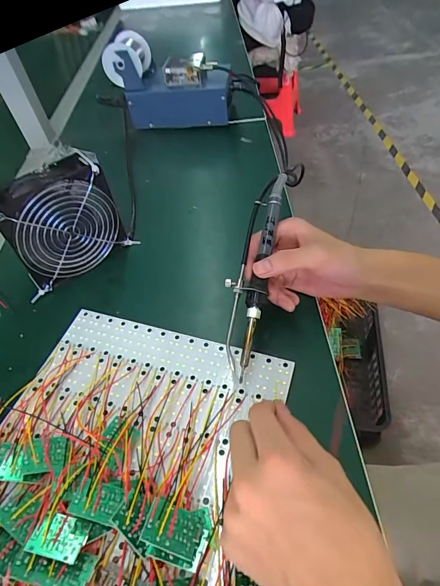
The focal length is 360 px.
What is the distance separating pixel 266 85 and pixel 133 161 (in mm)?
1831

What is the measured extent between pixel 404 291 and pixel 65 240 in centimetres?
36.5

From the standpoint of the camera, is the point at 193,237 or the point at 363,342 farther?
the point at 363,342

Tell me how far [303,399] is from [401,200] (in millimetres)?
1608

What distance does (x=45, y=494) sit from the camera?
277 millimetres

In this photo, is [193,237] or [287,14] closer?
[193,237]

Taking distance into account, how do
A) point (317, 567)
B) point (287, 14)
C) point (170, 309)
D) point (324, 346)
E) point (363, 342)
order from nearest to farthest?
1. point (317, 567)
2. point (324, 346)
3. point (170, 309)
4. point (363, 342)
5. point (287, 14)

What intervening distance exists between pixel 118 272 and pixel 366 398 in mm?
872

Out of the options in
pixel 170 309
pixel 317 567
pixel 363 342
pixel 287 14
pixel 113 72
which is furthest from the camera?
pixel 287 14

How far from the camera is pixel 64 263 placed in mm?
418

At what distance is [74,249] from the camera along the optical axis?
41.2cm

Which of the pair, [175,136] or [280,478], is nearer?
[280,478]

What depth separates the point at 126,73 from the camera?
60.0cm

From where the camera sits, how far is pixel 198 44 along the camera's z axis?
4.122ft

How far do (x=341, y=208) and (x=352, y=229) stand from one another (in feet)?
0.40

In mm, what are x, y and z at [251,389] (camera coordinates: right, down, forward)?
(28, 88, 326)

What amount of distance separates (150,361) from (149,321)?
0.05 metres

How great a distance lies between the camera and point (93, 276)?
43.5cm

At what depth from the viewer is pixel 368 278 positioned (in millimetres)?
355

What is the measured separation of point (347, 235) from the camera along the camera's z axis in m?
1.52

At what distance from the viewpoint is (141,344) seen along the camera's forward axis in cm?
36.9

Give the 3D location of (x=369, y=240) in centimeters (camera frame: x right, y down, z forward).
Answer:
(62.7, -21.9, 151.1)

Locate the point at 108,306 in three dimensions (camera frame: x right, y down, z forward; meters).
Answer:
(-0.126, 0.015, 0.408)
